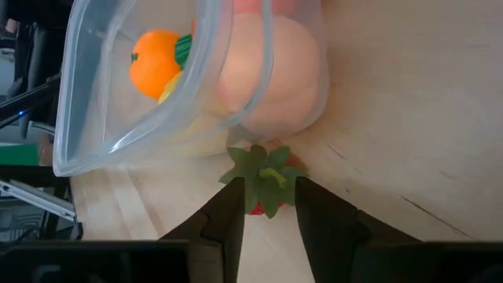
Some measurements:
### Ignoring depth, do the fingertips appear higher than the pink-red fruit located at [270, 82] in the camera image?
No.

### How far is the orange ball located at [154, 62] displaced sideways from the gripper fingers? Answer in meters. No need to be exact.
0.08m left.

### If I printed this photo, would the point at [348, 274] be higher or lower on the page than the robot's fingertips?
Lower.

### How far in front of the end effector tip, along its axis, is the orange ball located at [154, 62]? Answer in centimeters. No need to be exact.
Approx. 8cm.

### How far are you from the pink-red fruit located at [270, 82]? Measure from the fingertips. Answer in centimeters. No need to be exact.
Approx. 4cm.

